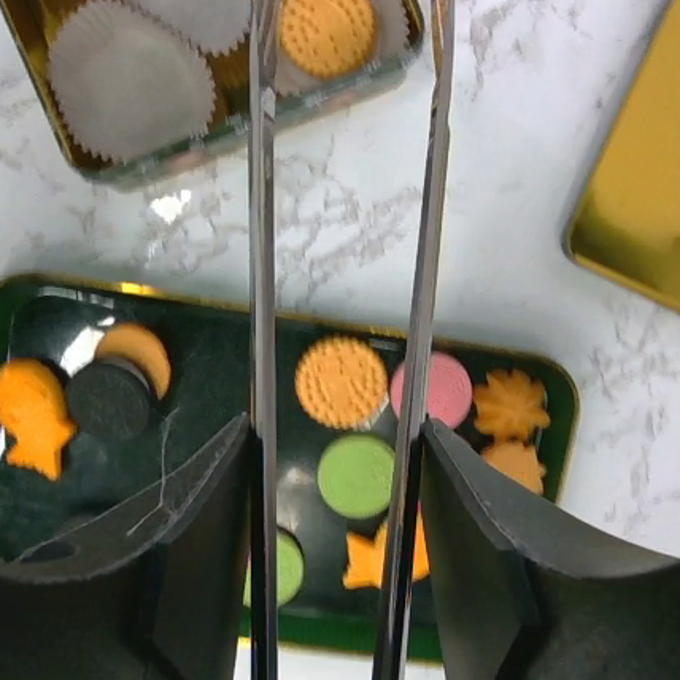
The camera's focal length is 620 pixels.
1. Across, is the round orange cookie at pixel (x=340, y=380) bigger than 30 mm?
yep
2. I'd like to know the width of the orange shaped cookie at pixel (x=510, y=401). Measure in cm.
About 3.7 cm.
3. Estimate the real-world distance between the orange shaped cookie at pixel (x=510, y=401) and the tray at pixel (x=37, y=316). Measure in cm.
About 25.6 cm.
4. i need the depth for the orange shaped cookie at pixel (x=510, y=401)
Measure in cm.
The depth is 33.6 cm.
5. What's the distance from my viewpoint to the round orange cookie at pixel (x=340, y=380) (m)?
0.328 m or so.
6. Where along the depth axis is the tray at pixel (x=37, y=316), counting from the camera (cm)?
Maybe 32.5 cm.
